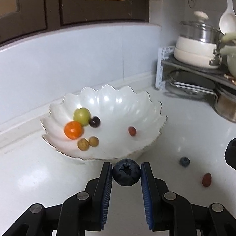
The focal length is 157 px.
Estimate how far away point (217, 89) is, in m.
0.435
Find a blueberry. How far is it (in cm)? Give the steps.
Location: (126, 175)
Edges: (115, 181), (137, 163)
Size in the image = √((137 - 115)² + (181 - 163)²) = 28 px
Actual size ≈ 2.2 cm
Distance from the camera = focal length · actual size / size in the image = 157 · 2.2 / 28 = 12.3 cm
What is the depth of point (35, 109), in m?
0.387
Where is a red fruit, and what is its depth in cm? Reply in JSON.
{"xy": [206, 180], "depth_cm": 26.7}
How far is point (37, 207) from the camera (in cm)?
6.1
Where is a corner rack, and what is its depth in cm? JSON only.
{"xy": [217, 78], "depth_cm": 39.2}
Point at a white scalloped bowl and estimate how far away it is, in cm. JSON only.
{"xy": [148, 107], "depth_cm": 40.4}
